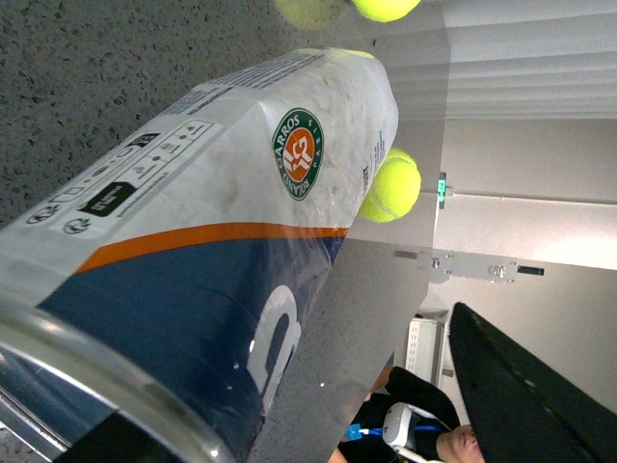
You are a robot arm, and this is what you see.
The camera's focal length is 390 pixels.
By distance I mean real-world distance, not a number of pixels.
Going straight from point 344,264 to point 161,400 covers 33 centimeters.
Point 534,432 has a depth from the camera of 7 centimeters.
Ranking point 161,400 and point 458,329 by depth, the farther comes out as point 458,329.
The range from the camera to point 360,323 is 47 centimeters.
